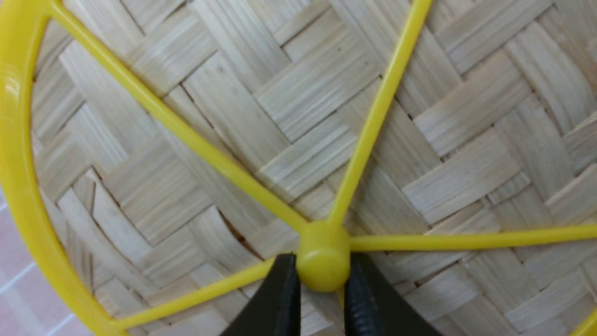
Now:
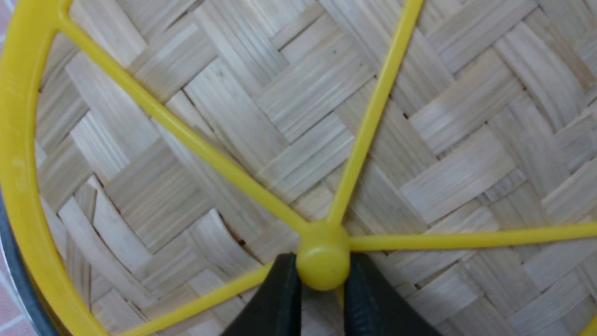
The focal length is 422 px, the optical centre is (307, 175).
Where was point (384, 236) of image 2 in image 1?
moved
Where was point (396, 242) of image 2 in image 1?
moved
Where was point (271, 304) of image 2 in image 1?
on the gripper
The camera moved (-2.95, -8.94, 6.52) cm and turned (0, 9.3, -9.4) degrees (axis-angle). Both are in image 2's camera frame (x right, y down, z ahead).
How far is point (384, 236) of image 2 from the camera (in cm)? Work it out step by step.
In image 1: it moved, so can't triangulate
Estimated depth ≈ 12.5 cm
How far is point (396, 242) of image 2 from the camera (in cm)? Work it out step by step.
In image 1: it moved, so can't triangulate
Estimated depth ≈ 12.4 cm
